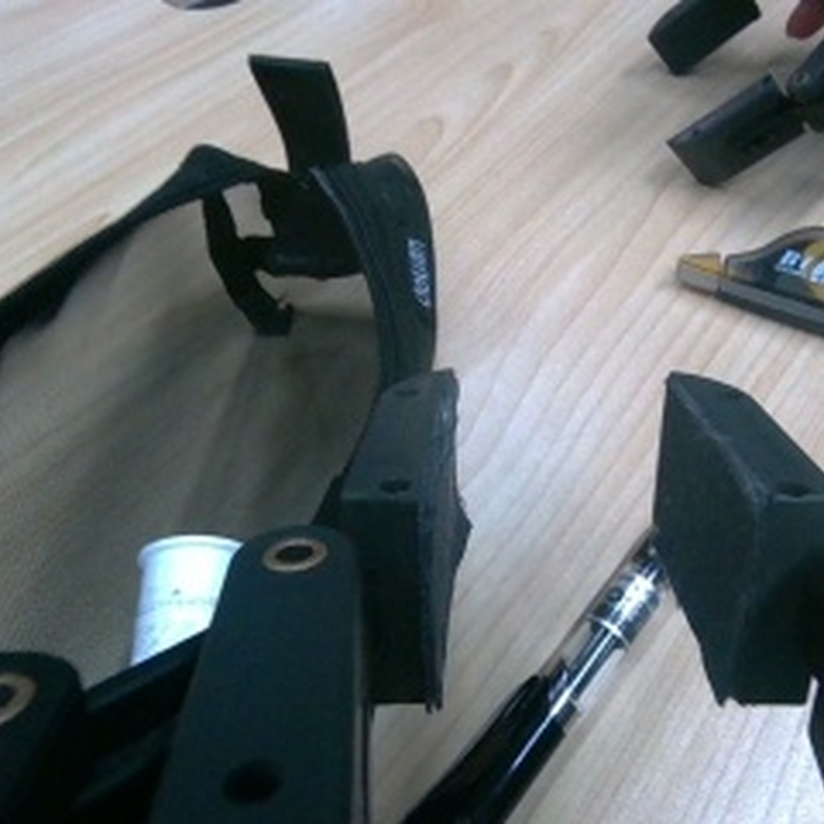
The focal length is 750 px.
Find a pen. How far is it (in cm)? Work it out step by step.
Position in the image: (520, 733)
Edge pixels: (529, 676), (576, 716)
Span in the image = √((576 − 529)² + (716 − 676)²) = 62 px
Actual span ≈ 1.3 cm
Distance = focal length × actual span / span in the image = 750 × 1.3 / 62 = 15.7 cm
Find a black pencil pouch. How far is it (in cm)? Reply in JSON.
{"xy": [145, 406], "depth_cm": 22.0}
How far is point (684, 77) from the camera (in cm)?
31.5
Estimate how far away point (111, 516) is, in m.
0.199
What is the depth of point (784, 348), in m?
0.229
